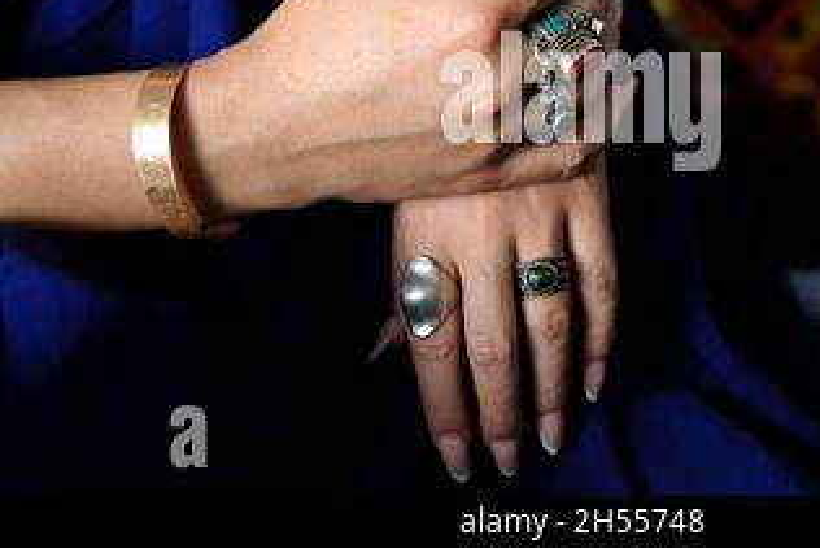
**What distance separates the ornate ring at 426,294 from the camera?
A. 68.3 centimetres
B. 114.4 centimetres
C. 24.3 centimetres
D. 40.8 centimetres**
A.

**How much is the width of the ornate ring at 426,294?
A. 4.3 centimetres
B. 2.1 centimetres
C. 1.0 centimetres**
B.

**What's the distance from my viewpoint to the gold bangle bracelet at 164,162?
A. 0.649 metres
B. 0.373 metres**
A.

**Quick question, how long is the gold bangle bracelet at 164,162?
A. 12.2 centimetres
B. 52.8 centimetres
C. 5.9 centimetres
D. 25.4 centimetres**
C.

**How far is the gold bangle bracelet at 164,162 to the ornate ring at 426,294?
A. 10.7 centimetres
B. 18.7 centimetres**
A.

